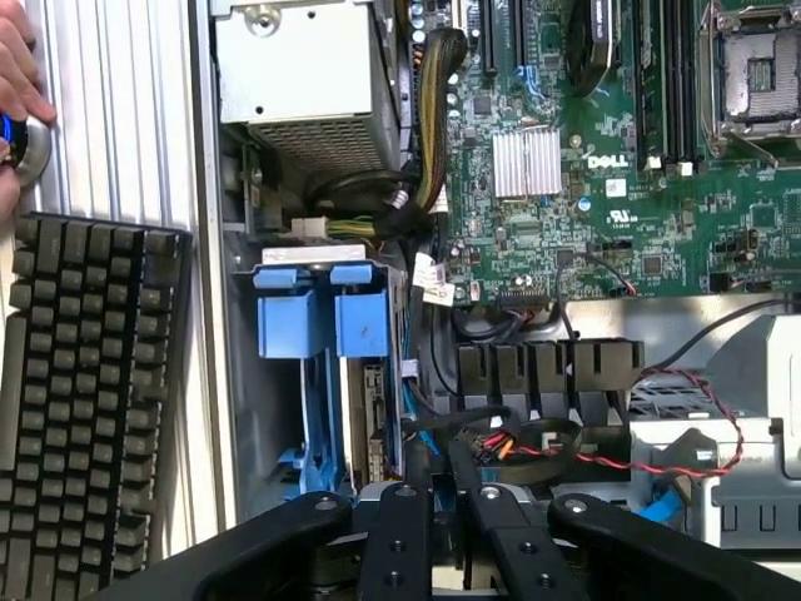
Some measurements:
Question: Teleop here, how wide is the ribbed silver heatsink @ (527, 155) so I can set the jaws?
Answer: 0.04 meters

